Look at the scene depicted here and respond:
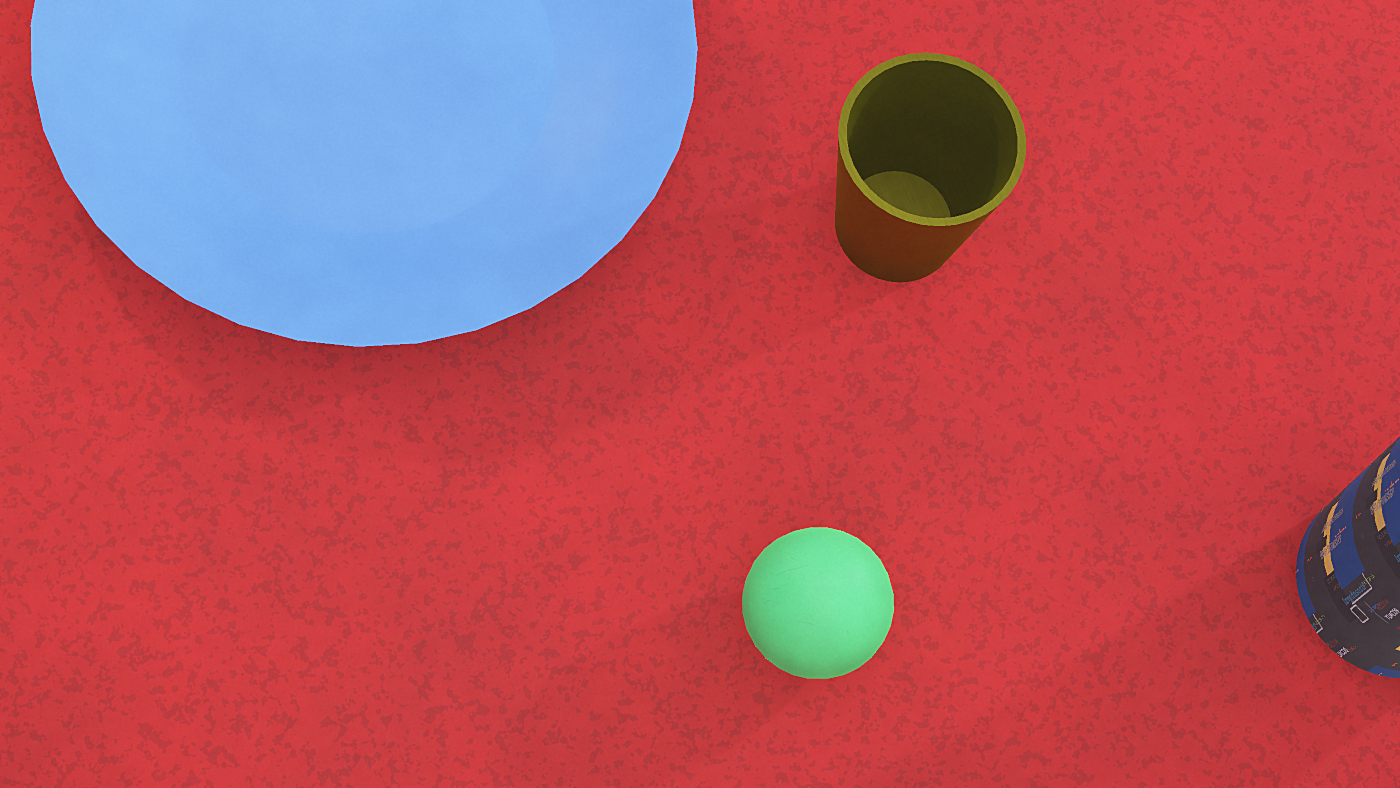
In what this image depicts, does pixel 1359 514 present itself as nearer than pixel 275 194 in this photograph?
Yes

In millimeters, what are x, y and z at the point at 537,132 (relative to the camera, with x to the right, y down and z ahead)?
(-61, -99, 1030)

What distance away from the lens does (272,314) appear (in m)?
0.976

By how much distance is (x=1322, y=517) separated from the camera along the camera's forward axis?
98.4cm

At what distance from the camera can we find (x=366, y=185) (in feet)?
3.335

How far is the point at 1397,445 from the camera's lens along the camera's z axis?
2.988 ft

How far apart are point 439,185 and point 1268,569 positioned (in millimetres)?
338

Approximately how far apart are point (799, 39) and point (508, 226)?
14.2cm

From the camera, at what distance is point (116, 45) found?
40.03 inches

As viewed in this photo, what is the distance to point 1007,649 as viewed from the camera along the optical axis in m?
0.985

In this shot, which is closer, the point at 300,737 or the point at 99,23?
the point at 300,737

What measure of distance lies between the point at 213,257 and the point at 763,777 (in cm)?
27.2

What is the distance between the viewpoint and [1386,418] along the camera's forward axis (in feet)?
3.379

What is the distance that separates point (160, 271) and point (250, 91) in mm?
89

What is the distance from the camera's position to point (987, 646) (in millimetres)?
984

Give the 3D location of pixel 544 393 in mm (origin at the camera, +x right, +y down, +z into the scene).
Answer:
(-57, 0, 1000)
